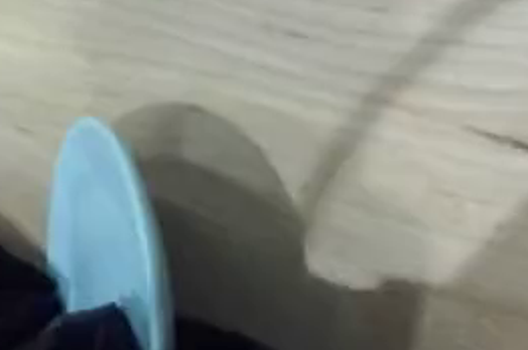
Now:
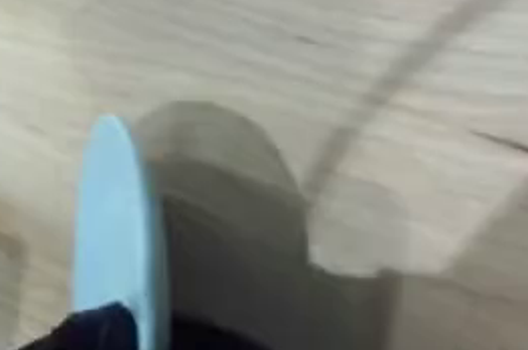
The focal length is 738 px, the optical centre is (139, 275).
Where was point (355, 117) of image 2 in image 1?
[354, 117]
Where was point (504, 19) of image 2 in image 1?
[509, 10]
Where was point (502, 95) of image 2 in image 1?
[508, 92]
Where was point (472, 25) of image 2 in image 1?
[475, 16]
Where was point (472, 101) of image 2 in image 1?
[475, 98]
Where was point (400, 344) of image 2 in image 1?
out of view
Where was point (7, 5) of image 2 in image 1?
out of view
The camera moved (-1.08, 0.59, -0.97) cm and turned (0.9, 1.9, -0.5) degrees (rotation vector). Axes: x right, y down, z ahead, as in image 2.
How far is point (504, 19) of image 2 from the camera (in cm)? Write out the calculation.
Match in image 1: (509, 10)
Lens distortion: small
With the camera's turn undone = (509, 10) rotated by (-0.9, -1.9, 0.5) degrees = (479, 30)
Parallax in x = 479 - 504 = -25 px
Pixels from centre = 479 - 139 = 340 px
Depth = (focal length * move right - pixels from centre * move ahead) / parallax = (738 * (-1.08) - 340 * (-0.97)) / (-25) = (-797.04 - (-329.8)) / (-25) = -467.24 / (-25) = 18.7 cm
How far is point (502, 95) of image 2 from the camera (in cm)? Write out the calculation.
Match in image 1: (508, 92)
Lens distortion: small
With the camera's turn undone = (508, 92) rotated by (-0.9, -1.9, 0.5) degrees = (478, 110)
Parallax in x = 478 - 502 = -24 px
Pixels from centre = 478 - 139 = 339 px
Depth = (focal length * move right - pixels from centre * move ahead) / parallax = (738 * (-1.08) - 339 * (-0.97)) / (-24) = (-797.04 - (-328.83)) / (-24) = -468.21 / (-24) = 19.5 cm
